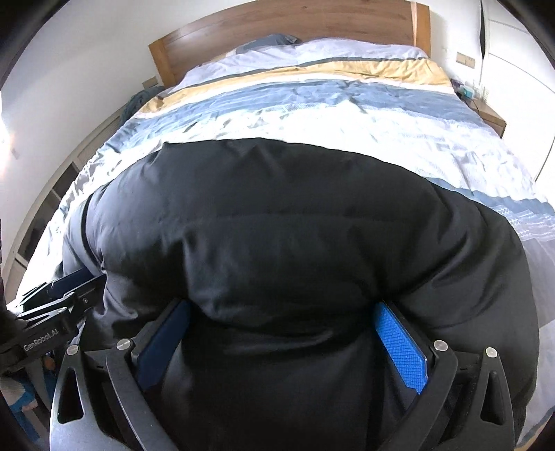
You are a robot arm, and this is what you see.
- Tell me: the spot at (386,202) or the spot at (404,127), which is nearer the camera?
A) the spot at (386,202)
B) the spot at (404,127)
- A
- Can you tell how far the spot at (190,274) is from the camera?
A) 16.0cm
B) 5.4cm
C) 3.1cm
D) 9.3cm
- D
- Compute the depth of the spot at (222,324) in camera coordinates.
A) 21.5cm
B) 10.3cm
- B
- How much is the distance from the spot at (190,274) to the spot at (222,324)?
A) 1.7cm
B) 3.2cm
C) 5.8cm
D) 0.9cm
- B
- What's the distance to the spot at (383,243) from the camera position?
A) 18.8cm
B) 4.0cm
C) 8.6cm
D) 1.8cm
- C
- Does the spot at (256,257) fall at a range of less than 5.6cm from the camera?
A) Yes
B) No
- B
